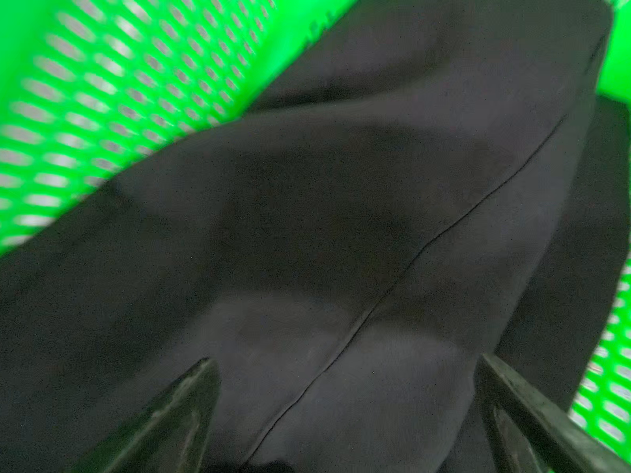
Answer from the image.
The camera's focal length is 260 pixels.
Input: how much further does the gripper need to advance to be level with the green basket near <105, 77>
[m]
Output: The along-axis distance from the fingertips to the green basket near <105, 77> works out to 0.050 m.
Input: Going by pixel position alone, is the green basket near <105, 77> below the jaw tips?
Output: No.
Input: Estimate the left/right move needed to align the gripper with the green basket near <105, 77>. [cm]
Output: The horizontal offset in the image from the tool tip to the green basket near <105, 77> is 9.1 cm left.
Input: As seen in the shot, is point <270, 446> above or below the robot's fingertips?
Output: Point <270, 446> appears below the robot's fingertips in the shot.
